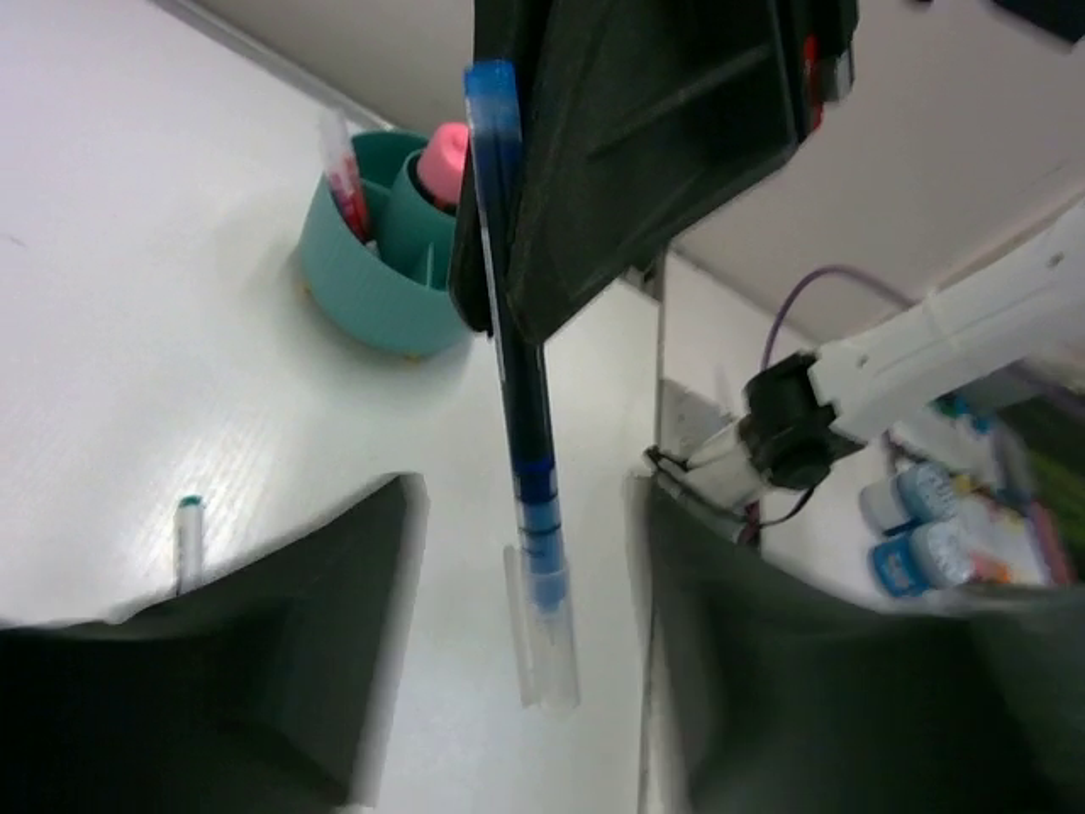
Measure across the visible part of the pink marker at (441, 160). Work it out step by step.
Real size: about 5.2 cm
Edges: (434, 205), (448, 122)
Apparent size = sqrt((448 - 434)^2 + (205 - 122)^2) = 84 px
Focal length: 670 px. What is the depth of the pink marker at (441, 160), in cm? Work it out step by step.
Distance = focal length * real size / apparent size = 670 * 5.2 / 84 = 41.5 cm
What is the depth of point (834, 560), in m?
0.665
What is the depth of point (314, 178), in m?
0.541
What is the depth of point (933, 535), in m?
0.659
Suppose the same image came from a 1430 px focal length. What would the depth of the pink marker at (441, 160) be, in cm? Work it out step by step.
Distance = focal length * real size / apparent size = 1430 * 5.2 / 84 = 88.5 cm
